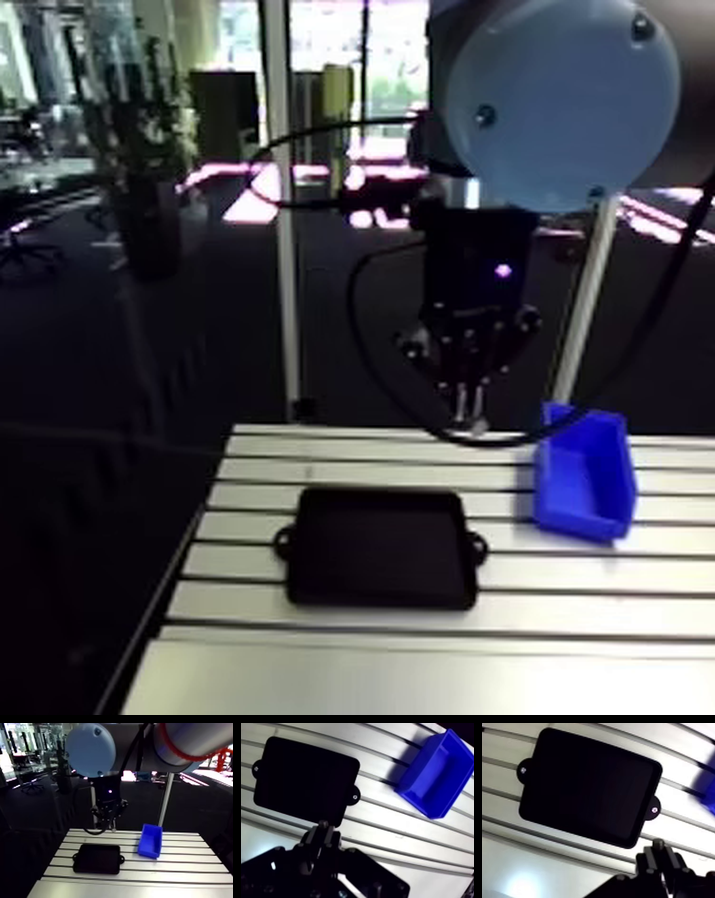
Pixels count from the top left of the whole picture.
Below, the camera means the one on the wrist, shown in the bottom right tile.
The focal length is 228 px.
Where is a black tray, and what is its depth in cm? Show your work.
Position in the image: (587, 787)
Edges: (571, 833), (598, 741)
Apparent size = sqrt((598 - 571)^2 + (833 - 741)^2) = 96 px
Physical size ≈ 15.0 cm
Depth = focal length * physical size / apparent size = 228 * 15.0 / 96 = 35.6 cm
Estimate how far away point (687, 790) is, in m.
0.381
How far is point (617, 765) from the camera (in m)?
0.337
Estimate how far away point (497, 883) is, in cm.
37.7
